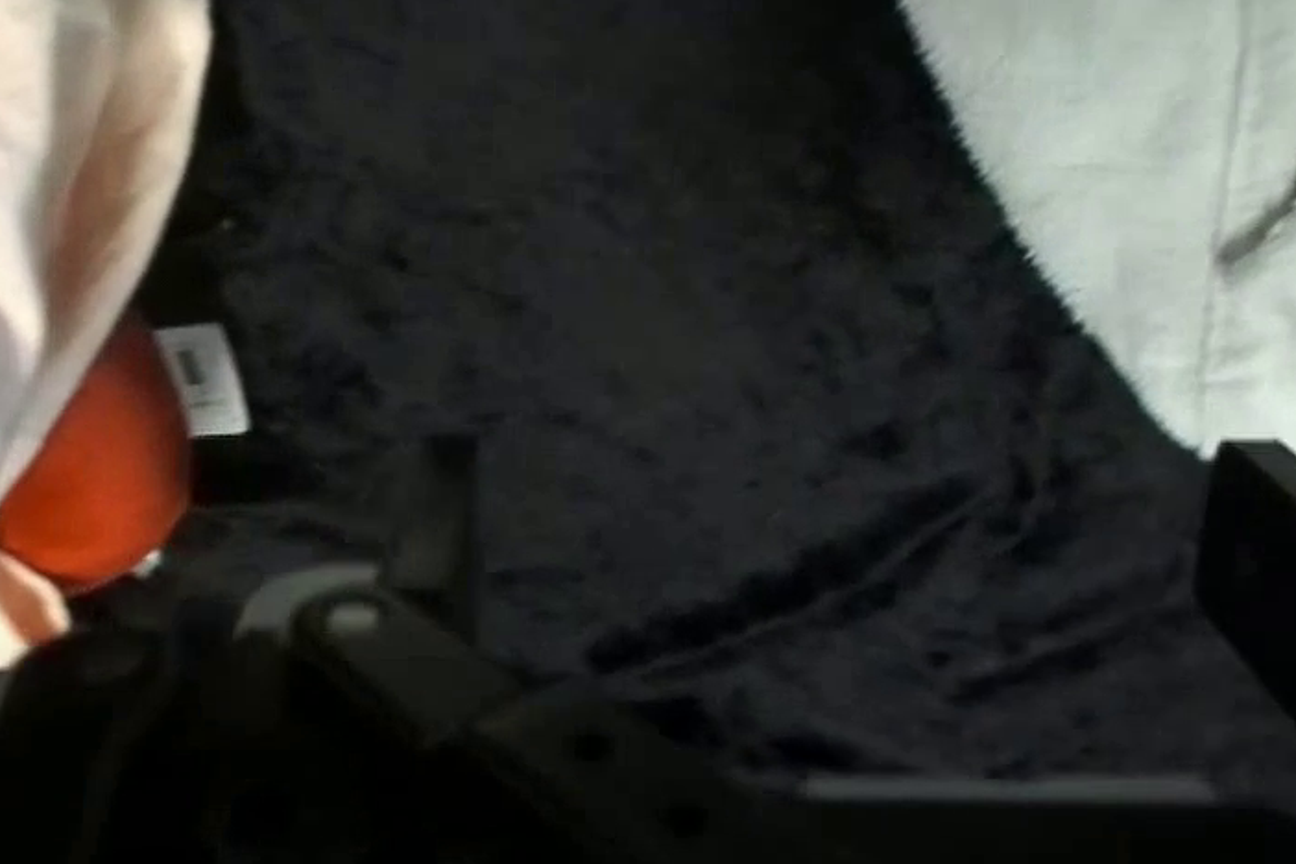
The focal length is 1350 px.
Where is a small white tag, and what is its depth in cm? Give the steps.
Position in the image: (194, 349)
Edge pixels: (187, 325), (224, 437)
Size in pixels = √((224 - 187)² + (437 - 325)²) = 118 px
Actual size ≈ 3.4 cm
Distance = focal length × actual size / size in pixels = 1350 × 3.4 / 118 = 38.9 cm
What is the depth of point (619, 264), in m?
0.339
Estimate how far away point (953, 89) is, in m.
0.296
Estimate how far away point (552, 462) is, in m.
0.367
